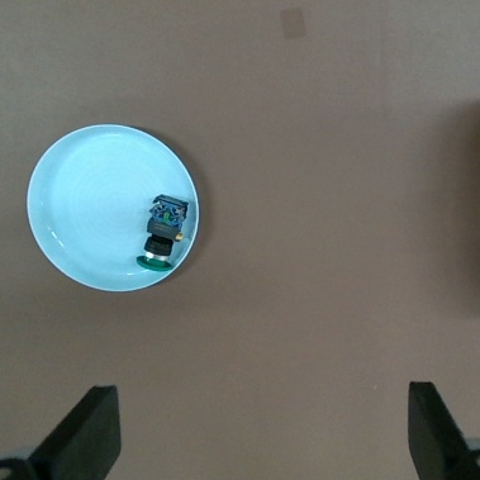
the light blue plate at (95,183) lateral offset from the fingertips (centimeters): left by 21.3
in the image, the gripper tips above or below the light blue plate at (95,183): below
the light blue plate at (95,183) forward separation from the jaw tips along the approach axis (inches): 14.9
